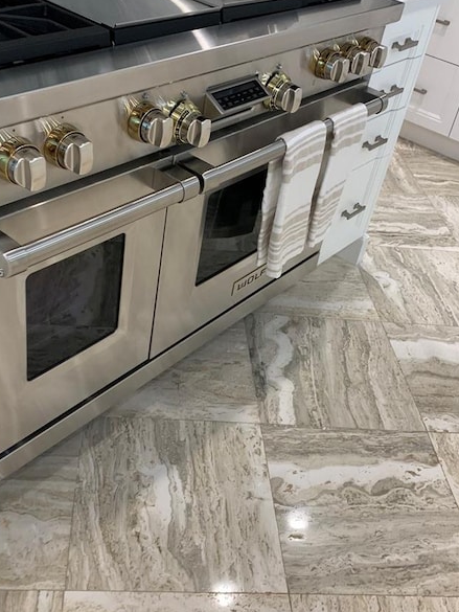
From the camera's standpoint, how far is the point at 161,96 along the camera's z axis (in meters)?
1.14

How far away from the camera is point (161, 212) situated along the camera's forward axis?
51.7 inches

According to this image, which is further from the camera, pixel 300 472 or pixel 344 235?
pixel 344 235

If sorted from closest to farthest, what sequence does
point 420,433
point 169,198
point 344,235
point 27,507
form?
point 169,198 < point 27,507 < point 420,433 < point 344,235

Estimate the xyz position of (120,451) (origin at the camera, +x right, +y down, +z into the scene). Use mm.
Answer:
(-249, 331, 1588)

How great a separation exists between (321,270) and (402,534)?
100cm

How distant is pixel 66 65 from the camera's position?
1009mm

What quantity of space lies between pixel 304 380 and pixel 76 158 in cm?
108

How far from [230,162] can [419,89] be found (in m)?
2.12

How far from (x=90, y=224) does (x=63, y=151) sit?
0.50 feet

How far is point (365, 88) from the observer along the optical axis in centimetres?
172

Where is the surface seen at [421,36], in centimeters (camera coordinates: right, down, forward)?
(52, -73, 186)

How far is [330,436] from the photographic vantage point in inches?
68.4

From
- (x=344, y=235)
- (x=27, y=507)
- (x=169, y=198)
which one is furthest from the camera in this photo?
(x=344, y=235)

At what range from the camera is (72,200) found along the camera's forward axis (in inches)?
43.5

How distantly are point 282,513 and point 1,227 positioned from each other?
0.89 metres

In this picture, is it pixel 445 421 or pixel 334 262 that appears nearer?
pixel 445 421

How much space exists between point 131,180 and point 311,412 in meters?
0.86

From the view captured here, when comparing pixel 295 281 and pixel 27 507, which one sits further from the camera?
pixel 295 281

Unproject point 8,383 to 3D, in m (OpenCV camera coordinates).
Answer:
(-0.39, 0.14, 1.22)

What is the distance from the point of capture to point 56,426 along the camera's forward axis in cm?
140

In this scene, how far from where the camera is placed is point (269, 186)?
1511 millimetres

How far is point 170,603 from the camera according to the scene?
4.36 ft
